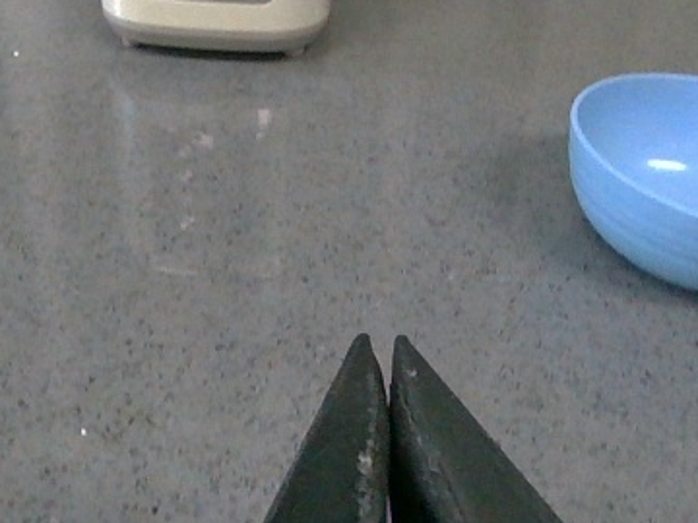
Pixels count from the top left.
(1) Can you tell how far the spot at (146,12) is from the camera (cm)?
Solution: 46.4 cm
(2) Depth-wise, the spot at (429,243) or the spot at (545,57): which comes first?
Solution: The spot at (429,243)
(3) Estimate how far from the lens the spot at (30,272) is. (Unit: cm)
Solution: 31.8 cm
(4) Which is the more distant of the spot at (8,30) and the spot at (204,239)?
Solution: The spot at (8,30)
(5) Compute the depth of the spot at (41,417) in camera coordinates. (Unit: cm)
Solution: 26.1 cm
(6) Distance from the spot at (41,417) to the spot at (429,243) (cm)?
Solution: 18.2 cm
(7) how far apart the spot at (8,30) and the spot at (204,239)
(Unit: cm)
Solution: 28.1 cm
